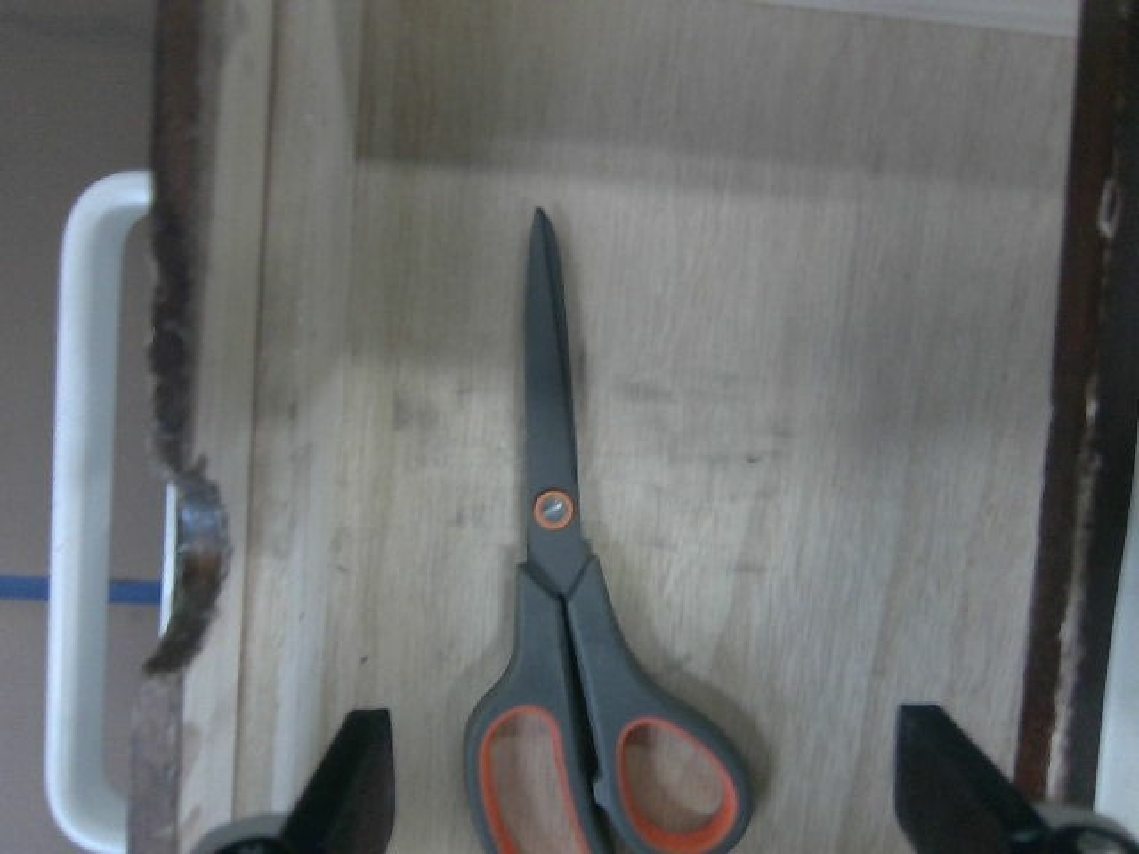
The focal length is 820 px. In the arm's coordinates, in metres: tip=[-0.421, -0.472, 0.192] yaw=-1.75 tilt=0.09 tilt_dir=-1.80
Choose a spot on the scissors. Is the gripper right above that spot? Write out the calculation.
Scissors: pixel (575, 680)
Where the gripper would land: (598, 613)
Offset right in the picture ≈ -0.007 m
Offset up in the picture ≈ -0.019 m
Picture right, in the arm's axes = (cos(yaw), sin(yaw)) = (cos(-1.75), sin(-1.75)) = (-0.178, -0.984)
Picture up, in the arm's axes = (-sin(yaw), cos(yaw)) = (0.984, -0.178)
Move = offset right × picture right + offset up × picture up = -0.007 × (-0.178, -0.984) + (-0.019) × (0.984, -0.178) = (-0.017, 0.010) m
New position = tip + move = (-0.421, -0.472) + (-0.017, 0.010) = (-0.438, -0.462) m
Length of the move = √((-0.017)² + 0.010²) = 0.01972 m
Lined up (within 0.02 m)? 0.01972 < 0.02, so yes
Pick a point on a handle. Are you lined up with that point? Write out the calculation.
Handle: pixel (89, 808)
Where the gripper would land: (598, 613)
Offset right in the picture ≈ -0.129 m
Offset up in the picture ≈ -0.039 m
Picture right, in the arm's axes = (cos(yaw), sin(yaw)) = (cos(-1.75), sin(-1.75)) = (-0.178, -0.984)
Picture up, in the arm's axes = (-sin(yaw), cos(yaw)) = (0.984, -0.178)
Move = offset right × picture right + offset up × picture up = -0.129 × (-0.178, -0.984) + (-0.039) × (0.984, -0.178) = (-0.015, 0.134) m
New position = tip + move = (-0.421, -0.472) + (-0.015, 0.134) = (-0.436, -0.338) m
Length of the move = √((-0.015)² + 0.134²) = 0.135 m
Lined up (within 0.02 m)? 0.135 ≥ 0.02, so no
